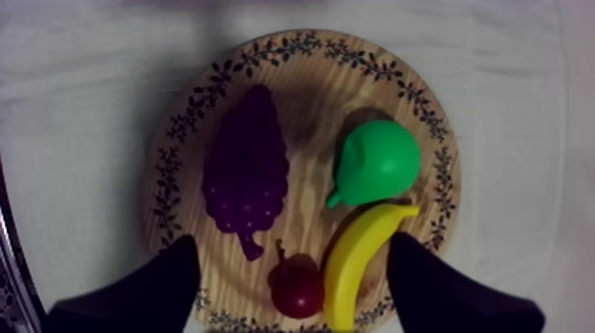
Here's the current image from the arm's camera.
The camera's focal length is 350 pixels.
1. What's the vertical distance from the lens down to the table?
28.0 centimeters
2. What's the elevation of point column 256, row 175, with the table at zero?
4.6 centimeters
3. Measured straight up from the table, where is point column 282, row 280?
2.2 centimeters
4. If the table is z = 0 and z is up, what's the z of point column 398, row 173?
5.4 centimeters
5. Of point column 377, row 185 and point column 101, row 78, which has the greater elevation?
point column 377, row 185
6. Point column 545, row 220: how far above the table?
0.0 centimeters
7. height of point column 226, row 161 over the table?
4.1 centimeters
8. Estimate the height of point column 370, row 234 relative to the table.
3.0 centimeters
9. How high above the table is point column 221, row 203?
4.3 centimeters
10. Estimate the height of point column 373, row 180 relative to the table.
4.7 centimeters
